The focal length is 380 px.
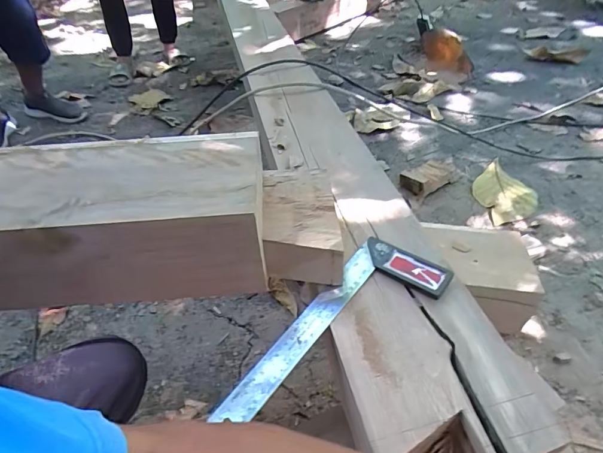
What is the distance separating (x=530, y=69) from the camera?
1.77 m

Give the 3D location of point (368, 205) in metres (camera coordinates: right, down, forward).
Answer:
(0.104, -0.032, 0.594)

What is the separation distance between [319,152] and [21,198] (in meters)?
0.46

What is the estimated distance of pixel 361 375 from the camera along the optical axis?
408 mm

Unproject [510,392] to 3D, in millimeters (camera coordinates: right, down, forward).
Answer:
(204, 161, 375)

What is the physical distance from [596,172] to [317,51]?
1.40 meters

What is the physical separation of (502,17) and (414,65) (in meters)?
0.80

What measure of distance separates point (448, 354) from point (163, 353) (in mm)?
597

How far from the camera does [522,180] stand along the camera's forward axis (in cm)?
118.9

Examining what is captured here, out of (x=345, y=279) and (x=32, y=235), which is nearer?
(x=32, y=235)

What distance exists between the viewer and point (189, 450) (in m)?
0.26

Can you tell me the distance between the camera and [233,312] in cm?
86.8

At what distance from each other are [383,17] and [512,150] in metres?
1.39

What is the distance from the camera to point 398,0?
2317mm

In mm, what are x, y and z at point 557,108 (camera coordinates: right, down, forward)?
(979, -450, 1472)

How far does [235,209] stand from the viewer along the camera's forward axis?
39.9cm

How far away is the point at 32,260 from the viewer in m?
0.42

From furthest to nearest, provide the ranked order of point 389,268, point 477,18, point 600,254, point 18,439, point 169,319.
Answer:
1. point 477,18
2. point 600,254
3. point 169,319
4. point 389,268
5. point 18,439

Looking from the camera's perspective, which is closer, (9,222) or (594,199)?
(9,222)

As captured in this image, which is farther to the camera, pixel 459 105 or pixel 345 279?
pixel 459 105

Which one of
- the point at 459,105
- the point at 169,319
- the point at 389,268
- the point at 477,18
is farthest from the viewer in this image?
the point at 477,18

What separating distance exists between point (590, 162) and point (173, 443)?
4.721 ft

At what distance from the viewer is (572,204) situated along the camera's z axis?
109.1 cm
